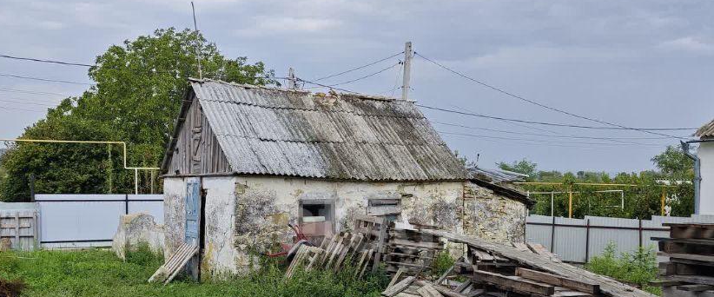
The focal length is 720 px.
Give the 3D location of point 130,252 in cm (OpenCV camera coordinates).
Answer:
(-556, 255, 1780)

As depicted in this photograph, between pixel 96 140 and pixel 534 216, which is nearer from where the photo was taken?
pixel 534 216

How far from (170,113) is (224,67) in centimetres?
381

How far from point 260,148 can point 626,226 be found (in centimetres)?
960

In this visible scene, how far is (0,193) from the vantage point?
2647 cm

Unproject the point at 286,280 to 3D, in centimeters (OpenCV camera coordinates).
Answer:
(-123, 228, 1251)

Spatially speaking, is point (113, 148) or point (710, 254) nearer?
point (710, 254)

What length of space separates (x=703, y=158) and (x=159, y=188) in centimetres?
2195

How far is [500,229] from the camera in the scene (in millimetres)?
17183

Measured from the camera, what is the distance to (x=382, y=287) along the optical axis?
12912 mm

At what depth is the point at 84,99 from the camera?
1356 inches

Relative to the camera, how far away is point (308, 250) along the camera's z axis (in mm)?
13628

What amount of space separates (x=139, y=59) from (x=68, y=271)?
72.1 ft

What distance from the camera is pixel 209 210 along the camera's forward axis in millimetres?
14957

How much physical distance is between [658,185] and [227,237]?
15.7 meters

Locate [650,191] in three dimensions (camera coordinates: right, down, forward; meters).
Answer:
(9.71, 1.43, 23.73)

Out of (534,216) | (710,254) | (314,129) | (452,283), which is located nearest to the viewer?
(710,254)

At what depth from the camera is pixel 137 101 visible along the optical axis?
33561mm

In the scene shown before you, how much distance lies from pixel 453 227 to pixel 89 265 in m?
8.10

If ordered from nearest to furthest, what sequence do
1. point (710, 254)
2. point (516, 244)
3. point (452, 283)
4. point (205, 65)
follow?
point (710, 254) < point (452, 283) < point (516, 244) < point (205, 65)

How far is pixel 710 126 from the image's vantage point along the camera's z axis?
16.7m

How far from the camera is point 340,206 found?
15.3m

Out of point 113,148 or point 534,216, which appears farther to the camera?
point 113,148
